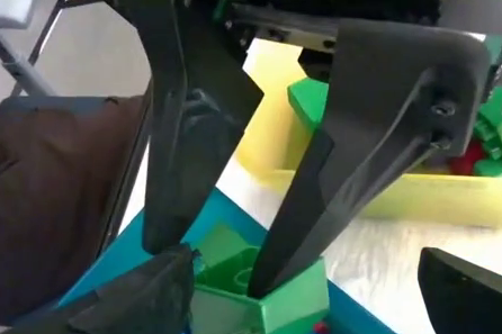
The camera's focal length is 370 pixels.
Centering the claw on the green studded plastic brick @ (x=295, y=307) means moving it 0.3 cm left and 2.0 cm down.
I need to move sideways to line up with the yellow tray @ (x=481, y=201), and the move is 8.8 cm right.
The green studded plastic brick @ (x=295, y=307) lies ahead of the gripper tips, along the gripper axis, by 0.7 cm.
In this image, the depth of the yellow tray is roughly 17.5 cm.
